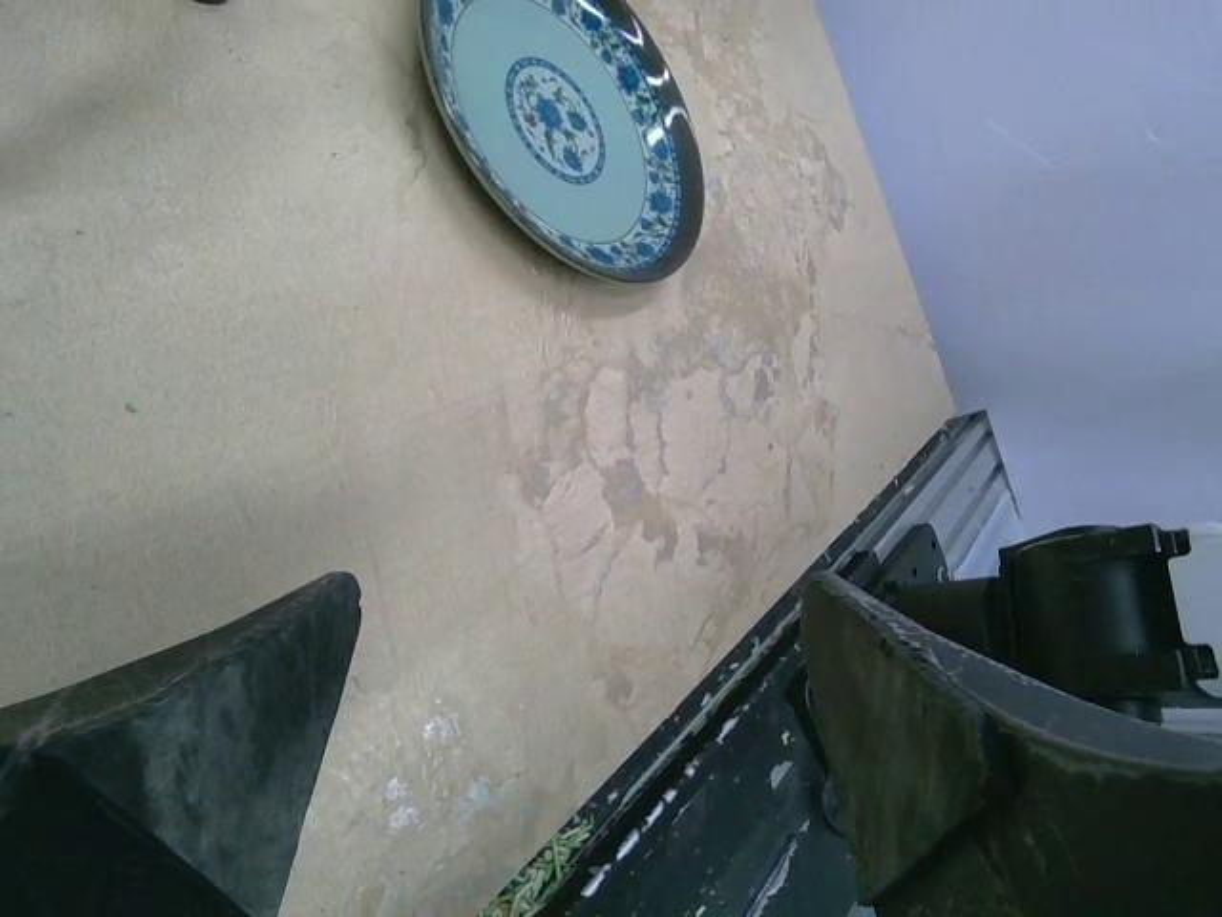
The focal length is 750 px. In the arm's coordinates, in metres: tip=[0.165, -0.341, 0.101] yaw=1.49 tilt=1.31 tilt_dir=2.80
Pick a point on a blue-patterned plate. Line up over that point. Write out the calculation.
Blue-patterned plate: pixel (562, 106)
Where the gripper would land: (365, 636)
Gap right in the image ≈ 0.050 m
Gap up in the image ≈ 0.222 m
Image right, in the arm's axes = (cos(yaw), sin(yaw)) = (cos(1.49), sin(1.49)) = (0.081, 0.997)
Image up, in the arm's axes = (-sin(yaw), cos(yaw)) = (-0.997, 0.081)
Move = gap right × image right + gap up × image up = 0.050 × (0.081, 0.997) + 0.222 × (-0.997, 0.081) = (-0.217, 0.068) m
Target = tip + move = (0.165, -0.341) + (-0.217, 0.068) = (-0.052, -0.273) m
Distance to move = √((-0.217)² + 0.068²) = 0.227 m
Lined up before the move (within 0.02 m)? 0.227 ≥ 0.02, so no
